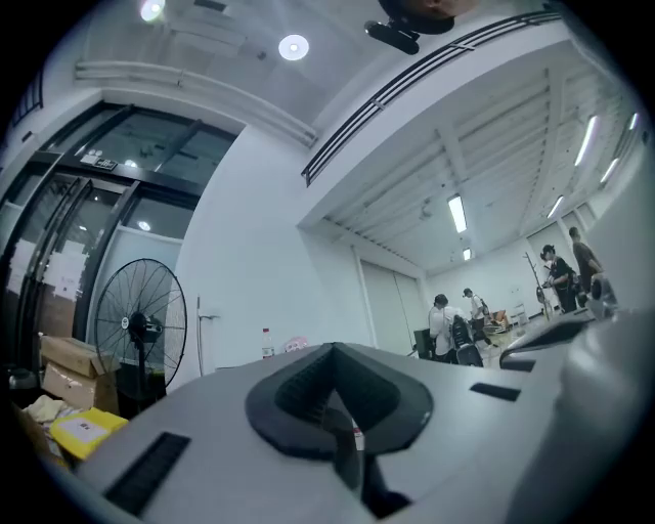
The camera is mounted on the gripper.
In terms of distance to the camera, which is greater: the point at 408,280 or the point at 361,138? The more distant is the point at 408,280.
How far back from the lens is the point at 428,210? Roughly 1.81 m.
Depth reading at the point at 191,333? About 0.82 m from the camera.
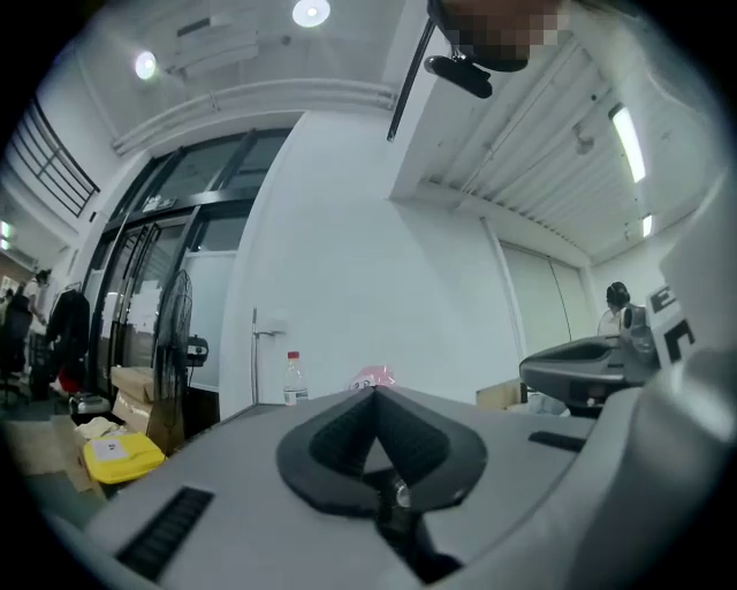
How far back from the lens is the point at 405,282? Roughly 1.22 m.
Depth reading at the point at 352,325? About 1.06 m from the camera.
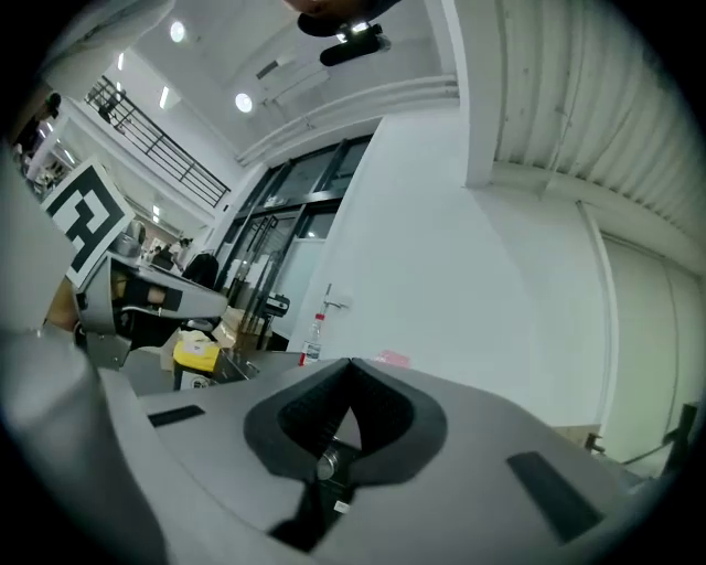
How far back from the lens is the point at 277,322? Roughly 1.83 m.
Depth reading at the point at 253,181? About 3.69 m from the camera.
